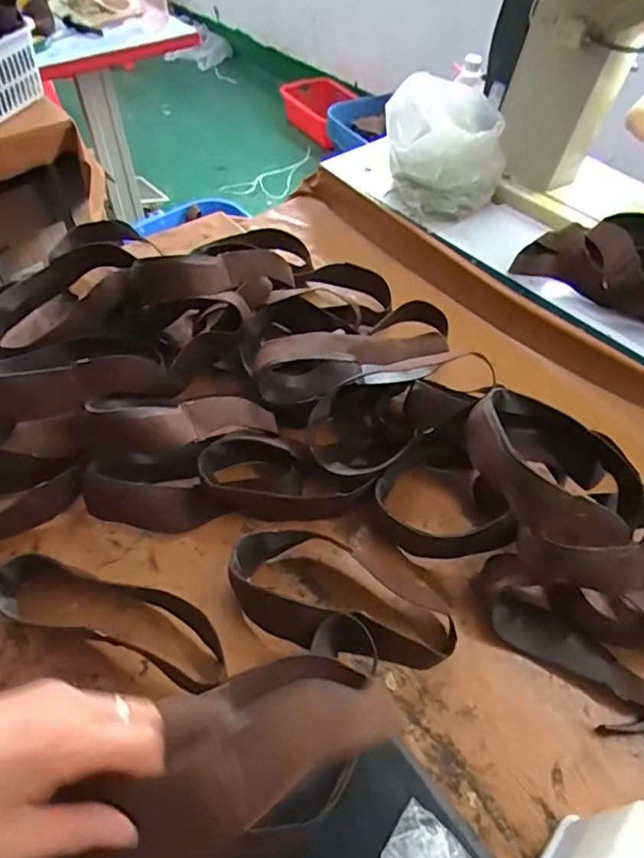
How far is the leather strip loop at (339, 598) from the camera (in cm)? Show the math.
Edges: (229, 558), (454, 648)
Physical size ≈ 27.9 cm
Apparent size = √((454 − 229)² + (648 − 558)²) = 242 px
Focal length ≈ 550 px
Depth = focal length × physical size / apparent size = 550 × 27.9 / 242 = 63.4 cm
